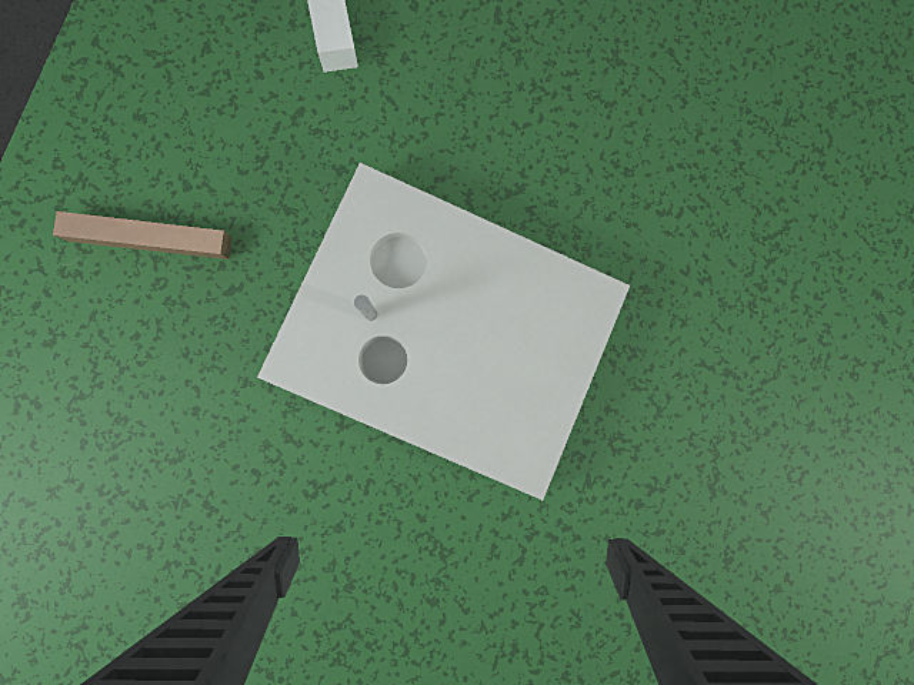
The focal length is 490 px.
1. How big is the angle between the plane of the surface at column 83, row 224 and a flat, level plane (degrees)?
0
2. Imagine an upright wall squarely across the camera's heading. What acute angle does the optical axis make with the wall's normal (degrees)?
84
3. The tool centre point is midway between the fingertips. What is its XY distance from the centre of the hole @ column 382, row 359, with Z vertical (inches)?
3
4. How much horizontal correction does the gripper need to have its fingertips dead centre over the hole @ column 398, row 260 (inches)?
6
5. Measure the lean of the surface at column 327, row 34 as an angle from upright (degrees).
90
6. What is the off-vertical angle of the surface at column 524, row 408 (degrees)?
90
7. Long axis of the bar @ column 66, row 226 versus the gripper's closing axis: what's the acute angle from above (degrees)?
5
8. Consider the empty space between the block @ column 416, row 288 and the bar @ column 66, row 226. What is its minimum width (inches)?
3
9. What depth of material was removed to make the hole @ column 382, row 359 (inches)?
1
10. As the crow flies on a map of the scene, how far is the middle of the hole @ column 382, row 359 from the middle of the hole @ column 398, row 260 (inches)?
3
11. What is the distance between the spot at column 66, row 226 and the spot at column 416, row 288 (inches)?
10
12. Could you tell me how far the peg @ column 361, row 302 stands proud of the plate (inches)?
2
